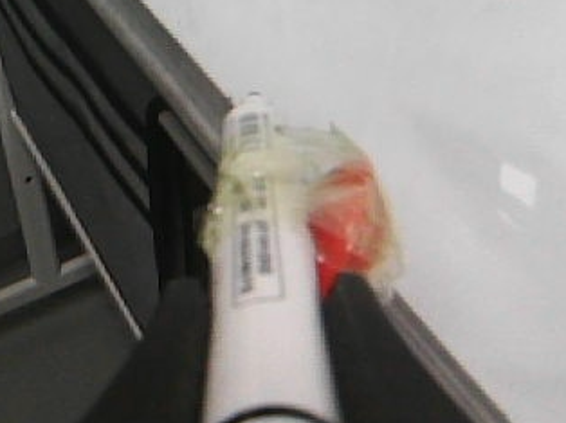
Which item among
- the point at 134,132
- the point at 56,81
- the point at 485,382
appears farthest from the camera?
the point at 56,81

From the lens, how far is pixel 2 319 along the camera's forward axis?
1.369m

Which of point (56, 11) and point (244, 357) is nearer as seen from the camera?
point (244, 357)

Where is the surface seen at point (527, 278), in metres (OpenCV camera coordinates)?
(0.069, 0.018, 0.255)

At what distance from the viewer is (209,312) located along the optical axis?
4.11 inches

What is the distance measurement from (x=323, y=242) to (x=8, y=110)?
0.998 meters

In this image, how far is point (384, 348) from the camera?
0.309ft

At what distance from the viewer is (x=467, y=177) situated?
10.71 inches

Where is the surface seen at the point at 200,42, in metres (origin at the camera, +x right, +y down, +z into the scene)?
(-0.034, -0.071, 0.364)

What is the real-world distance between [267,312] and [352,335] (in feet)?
0.037

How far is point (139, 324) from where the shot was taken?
791 mm

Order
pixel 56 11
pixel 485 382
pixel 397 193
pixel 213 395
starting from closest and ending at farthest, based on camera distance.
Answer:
1. pixel 213 395
2. pixel 485 382
3. pixel 397 193
4. pixel 56 11

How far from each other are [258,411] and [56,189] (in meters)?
0.885

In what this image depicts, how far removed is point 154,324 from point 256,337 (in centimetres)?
1.2

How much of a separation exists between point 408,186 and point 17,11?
1.810 feet

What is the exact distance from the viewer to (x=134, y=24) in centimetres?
39.0

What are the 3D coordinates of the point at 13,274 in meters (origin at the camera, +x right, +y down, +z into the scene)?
(-0.397, 0.091, 1.320)

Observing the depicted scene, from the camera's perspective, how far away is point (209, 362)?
96mm

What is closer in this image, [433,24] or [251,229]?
[251,229]

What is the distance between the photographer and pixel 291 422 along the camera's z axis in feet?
0.287

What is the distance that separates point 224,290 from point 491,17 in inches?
7.61

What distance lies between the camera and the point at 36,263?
1.295 metres
